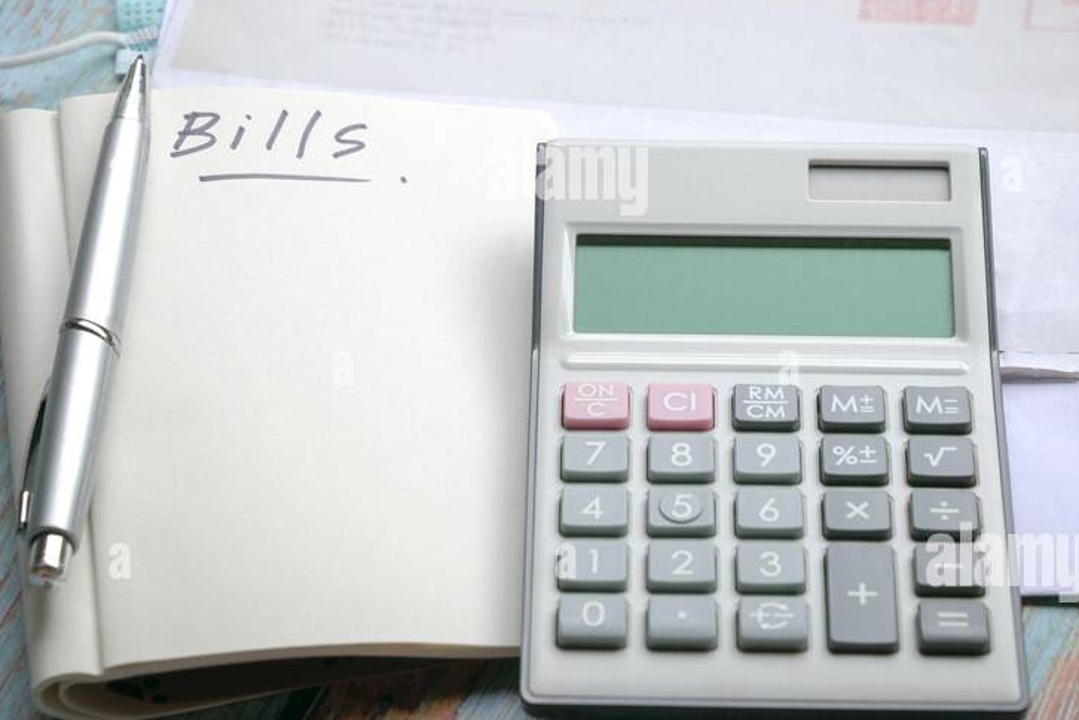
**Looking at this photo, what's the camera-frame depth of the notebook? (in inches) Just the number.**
22.0

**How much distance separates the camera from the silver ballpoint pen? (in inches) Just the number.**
21.8

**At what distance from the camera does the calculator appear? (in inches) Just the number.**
21.4

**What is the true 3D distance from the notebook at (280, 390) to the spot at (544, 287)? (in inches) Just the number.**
2.4

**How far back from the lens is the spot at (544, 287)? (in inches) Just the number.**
22.0

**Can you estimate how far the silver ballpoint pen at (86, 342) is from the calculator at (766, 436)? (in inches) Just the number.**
5.7

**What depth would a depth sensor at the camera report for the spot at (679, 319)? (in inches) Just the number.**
22.1

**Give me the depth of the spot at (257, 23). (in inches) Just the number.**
25.3

